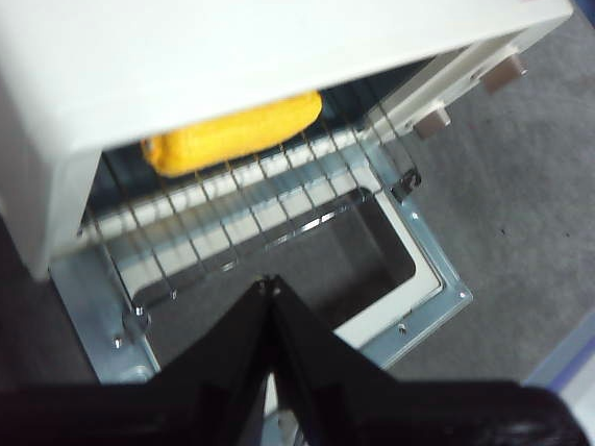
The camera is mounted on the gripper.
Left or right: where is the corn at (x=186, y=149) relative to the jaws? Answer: Left
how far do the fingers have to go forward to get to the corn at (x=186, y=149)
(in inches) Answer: 5.5 in
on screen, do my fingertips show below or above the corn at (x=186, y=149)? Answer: Below
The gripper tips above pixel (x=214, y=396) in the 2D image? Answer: Yes
